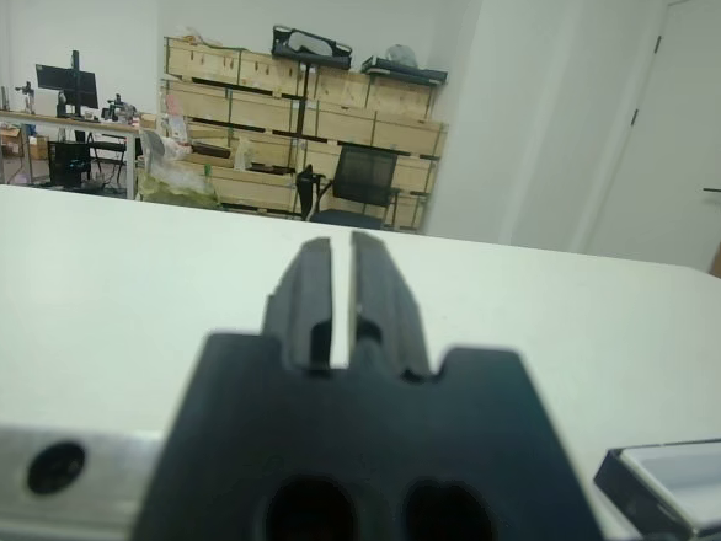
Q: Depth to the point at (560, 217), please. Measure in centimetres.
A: approx. 262.2 centimetres
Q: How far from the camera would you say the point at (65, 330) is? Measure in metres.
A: approx. 0.240 metres
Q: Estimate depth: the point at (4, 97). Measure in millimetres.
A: approx. 3287 millimetres
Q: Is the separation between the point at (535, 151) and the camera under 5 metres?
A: yes
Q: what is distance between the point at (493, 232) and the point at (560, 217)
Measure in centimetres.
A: approx. 44.3 centimetres
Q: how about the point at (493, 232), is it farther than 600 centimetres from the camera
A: no
